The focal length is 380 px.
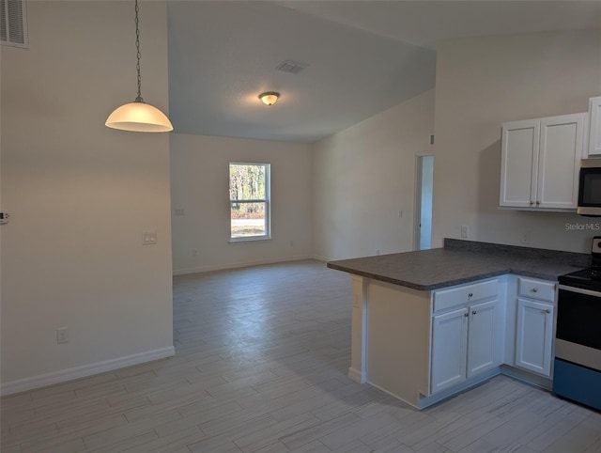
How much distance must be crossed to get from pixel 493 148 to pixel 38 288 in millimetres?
4139

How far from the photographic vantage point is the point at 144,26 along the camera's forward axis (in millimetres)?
3221

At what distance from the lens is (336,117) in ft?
21.9

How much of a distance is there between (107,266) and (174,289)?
9.11 ft

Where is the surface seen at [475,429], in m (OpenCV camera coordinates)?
(1.11, 1.28, 2.41)

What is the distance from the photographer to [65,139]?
118 inches

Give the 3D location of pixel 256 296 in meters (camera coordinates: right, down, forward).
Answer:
(-0.64, 1.02, 5.54)

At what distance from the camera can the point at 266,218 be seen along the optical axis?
26.3ft

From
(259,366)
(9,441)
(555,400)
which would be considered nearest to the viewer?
(9,441)

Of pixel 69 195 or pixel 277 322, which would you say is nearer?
pixel 69 195

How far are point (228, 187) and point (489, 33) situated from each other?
201 inches

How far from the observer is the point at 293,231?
841 centimetres

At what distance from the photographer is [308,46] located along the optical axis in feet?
13.9

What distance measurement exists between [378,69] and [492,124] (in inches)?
72.6

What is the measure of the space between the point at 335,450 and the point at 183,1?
12.0 feet

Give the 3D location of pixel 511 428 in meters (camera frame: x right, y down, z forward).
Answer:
(1.35, 1.29, 2.43)

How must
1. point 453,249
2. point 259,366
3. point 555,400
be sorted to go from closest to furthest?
point 555,400, point 259,366, point 453,249

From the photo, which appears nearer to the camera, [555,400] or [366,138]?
[555,400]

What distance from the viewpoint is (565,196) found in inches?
116

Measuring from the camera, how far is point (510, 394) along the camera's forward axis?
2859mm

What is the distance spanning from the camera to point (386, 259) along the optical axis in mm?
3266

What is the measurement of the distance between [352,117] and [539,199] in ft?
13.8

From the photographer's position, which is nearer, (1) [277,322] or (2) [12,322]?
(2) [12,322]
